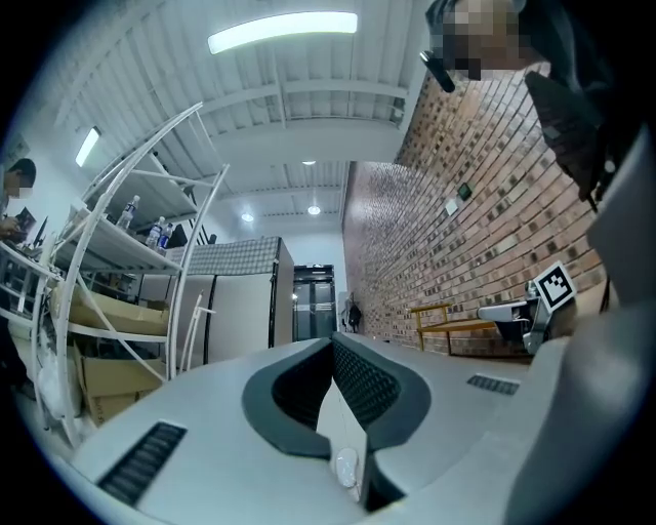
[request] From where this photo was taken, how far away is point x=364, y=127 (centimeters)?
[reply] Roughly 136.0 centimeters
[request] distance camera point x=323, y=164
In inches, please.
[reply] Roughly 191.4 inches
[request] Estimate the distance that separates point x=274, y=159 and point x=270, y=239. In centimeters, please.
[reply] Roughly 99.0 centimeters
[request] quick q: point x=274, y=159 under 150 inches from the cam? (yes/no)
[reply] Yes
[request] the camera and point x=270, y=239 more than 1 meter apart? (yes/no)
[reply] Yes
